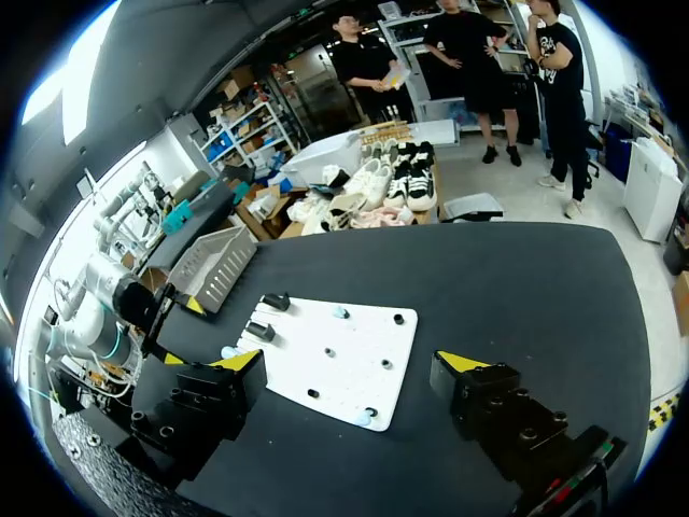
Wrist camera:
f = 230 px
Operator: Compute the depth of the stands @ (276, 301) in camera coordinates.
Robot: ~36.8 centimetres
Operator: How far into the scene is the spot at pixel (337, 164), counting from the camera?
Robot: ~111.2 centimetres
Operator: Looking at this photo, what's the depth of the earbuds @ (339, 312)?
Robot: ~31.3 centimetres
Operator: Estimate the camera's range to the spot at pixel (535, 219).
Robot: ~113.5 centimetres
